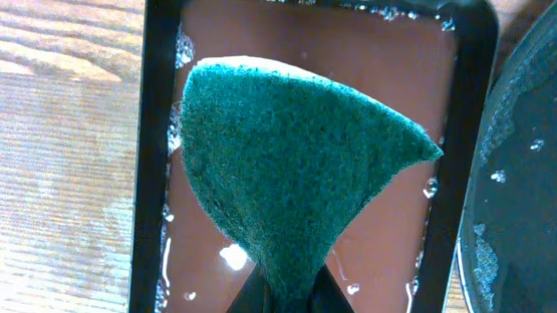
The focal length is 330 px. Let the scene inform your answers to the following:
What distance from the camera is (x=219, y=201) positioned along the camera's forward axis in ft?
0.288

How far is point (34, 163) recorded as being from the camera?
0.234 metres

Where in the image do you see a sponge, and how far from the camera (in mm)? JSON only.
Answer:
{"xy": [288, 171], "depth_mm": 77}

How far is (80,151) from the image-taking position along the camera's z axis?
0.758 feet

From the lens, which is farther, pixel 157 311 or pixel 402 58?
pixel 157 311

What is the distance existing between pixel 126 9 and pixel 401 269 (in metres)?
0.252

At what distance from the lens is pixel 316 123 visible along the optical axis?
0.251ft

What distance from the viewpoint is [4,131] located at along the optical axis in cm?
23.2

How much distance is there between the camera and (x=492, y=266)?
0.707ft

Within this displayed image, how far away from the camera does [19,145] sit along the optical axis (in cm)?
23.3

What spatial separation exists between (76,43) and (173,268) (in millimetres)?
166

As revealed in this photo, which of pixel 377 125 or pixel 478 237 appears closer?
pixel 377 125

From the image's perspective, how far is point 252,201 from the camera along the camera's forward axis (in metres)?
0.080

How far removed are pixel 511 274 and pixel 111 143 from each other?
290 millimetres

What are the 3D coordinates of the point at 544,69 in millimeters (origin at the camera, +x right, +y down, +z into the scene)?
(169, -55, 199)

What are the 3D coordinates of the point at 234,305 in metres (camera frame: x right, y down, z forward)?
(-0.009, 0.030, 0.066)

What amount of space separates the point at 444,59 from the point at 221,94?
0.174 m

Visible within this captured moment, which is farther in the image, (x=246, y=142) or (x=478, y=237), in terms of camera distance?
(x=478, y=237)
